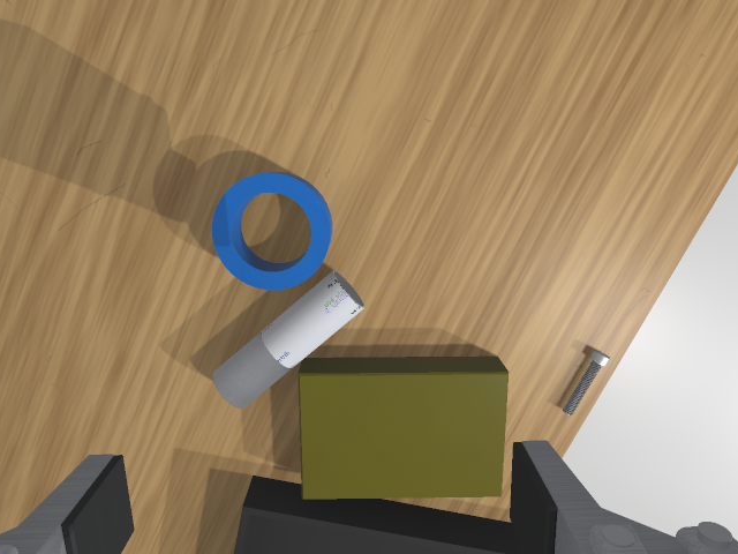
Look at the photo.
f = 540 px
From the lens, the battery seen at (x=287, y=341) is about 22 centimetres away.
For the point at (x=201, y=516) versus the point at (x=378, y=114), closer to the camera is the point at (x=378, y=114).
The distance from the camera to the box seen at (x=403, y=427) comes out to 23 centimetres.
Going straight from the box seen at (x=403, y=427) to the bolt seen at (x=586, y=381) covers 9 centimetres.
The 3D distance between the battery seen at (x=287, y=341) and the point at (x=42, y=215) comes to 12 centimetres.
